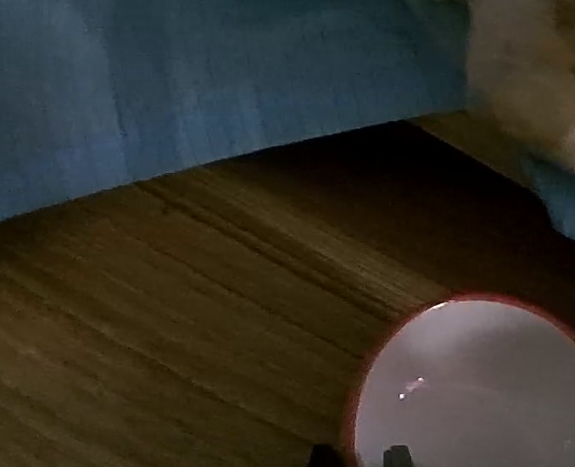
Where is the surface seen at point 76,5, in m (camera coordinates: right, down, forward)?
(-0.059, -0.064, 0.162)

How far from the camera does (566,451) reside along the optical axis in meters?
0.162

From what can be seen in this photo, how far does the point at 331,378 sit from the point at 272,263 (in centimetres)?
4.1

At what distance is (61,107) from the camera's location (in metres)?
0.166

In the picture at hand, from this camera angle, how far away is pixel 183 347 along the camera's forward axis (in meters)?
0.182

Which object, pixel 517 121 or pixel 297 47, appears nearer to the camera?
pixel 517 121

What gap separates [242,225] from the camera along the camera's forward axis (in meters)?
0.208

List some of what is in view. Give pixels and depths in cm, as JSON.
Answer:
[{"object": "bare worktop", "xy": [84, 337], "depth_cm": 17.8}, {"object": "bowl", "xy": [491, 397], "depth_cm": 17.2}]

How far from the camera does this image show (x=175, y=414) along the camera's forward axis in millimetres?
171

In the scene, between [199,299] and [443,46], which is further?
[199,299]

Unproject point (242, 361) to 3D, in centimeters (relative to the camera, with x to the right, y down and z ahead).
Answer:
(-1.3, 3.7, 18.4)

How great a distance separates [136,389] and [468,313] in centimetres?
9.6

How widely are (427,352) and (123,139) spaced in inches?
4.12

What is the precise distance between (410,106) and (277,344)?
8.0 cm

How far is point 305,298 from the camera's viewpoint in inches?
7.82

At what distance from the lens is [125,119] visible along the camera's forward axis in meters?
0.176

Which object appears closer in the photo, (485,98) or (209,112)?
(485,98)

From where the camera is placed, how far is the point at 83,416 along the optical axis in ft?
0.543
